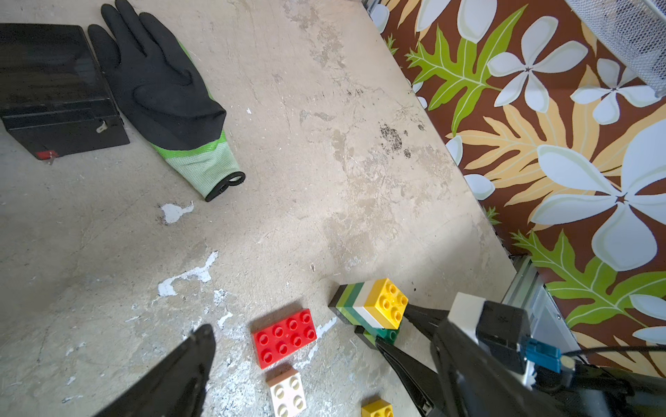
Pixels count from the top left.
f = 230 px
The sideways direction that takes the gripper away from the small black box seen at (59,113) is right.
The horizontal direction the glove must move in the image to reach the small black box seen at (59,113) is left.
